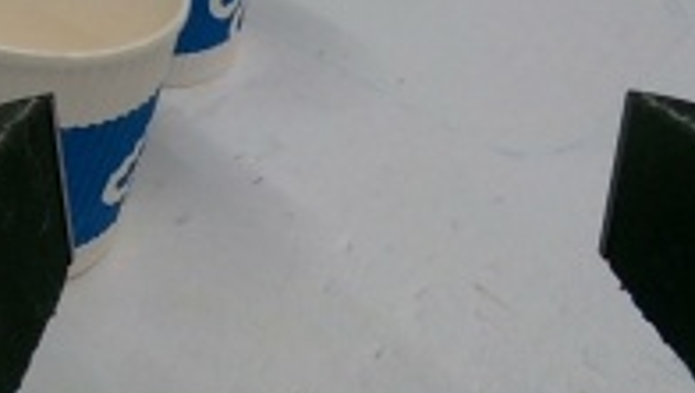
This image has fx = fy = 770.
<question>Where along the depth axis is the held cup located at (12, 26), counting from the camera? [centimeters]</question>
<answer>It's 20.4 centimeters away.</answer>
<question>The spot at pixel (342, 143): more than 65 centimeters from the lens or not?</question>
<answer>No.</answer>
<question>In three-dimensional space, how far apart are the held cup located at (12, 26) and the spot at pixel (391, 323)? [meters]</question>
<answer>Just about 0.138 meters.</answer>
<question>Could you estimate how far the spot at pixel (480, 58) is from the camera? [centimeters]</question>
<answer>Roughly 34.7 centimeters.</answer>
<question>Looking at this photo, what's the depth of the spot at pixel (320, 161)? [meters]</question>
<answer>The depth is 0.285 meters.</answer>
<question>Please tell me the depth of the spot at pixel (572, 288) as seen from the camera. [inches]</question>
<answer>9.9 inches.</answer>
